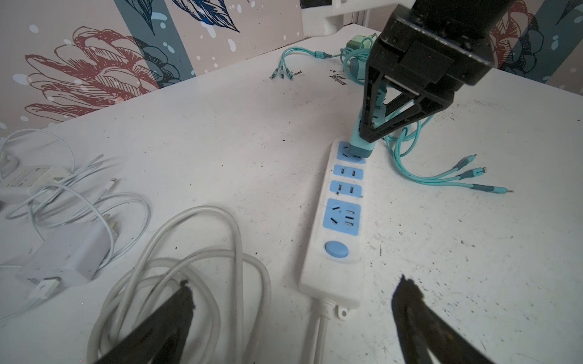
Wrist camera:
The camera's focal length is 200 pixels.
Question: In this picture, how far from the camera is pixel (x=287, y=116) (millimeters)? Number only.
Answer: 362

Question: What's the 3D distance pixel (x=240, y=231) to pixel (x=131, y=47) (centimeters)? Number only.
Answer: 44.8

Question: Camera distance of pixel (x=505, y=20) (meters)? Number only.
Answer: 0.447

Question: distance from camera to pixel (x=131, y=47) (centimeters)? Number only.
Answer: 41.6

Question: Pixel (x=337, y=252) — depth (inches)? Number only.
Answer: 7.1

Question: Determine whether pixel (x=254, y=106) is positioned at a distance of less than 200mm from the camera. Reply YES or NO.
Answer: NO.

